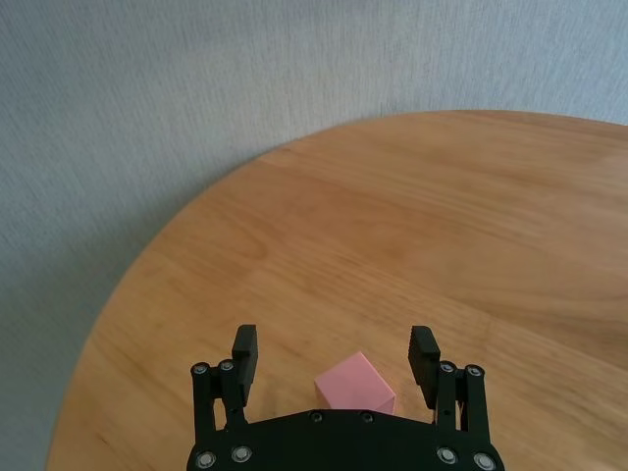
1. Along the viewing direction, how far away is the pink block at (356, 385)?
Approximately 193 mm.
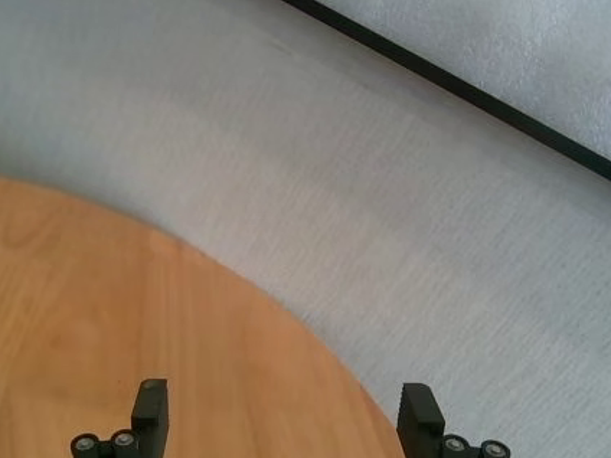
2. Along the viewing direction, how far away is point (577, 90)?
Approximately 413 mm.
